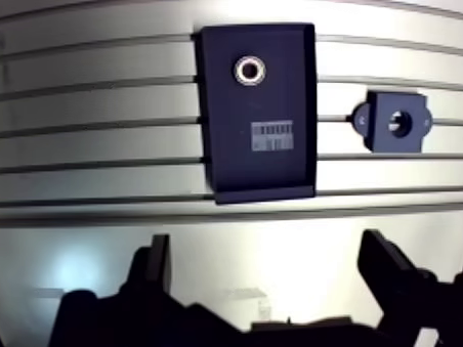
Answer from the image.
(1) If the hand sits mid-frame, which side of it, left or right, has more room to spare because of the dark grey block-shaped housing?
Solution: left
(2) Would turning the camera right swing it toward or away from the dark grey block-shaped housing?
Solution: toward
